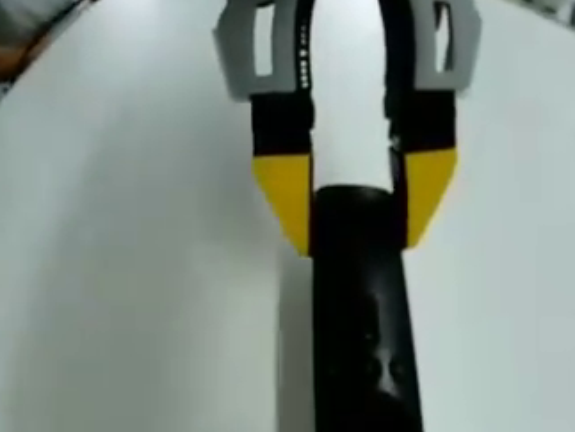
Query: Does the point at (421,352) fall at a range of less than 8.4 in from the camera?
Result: yes
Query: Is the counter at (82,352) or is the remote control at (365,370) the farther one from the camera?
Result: the counter
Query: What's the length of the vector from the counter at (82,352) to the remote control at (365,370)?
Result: roughly 5.5 in
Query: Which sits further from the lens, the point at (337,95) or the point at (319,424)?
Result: the point at (337,95)
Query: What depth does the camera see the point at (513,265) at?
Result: roughly 8.0 in
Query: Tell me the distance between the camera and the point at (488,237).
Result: roughly 8.5 in
